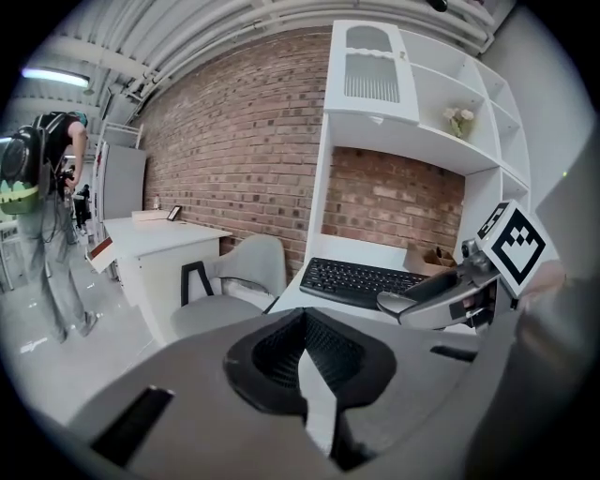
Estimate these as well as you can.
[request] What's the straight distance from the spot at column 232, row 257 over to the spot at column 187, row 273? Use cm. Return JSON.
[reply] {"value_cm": 24.4}
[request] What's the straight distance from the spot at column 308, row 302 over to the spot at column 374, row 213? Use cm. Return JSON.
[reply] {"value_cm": 57.3}
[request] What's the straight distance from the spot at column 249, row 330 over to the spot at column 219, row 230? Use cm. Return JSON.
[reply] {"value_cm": 95.9}
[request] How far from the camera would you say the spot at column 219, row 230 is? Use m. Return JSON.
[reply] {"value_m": 0.874}
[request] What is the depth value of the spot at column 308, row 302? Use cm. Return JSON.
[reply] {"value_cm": 27.6}
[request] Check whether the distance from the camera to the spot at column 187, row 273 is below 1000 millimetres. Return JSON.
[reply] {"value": true}
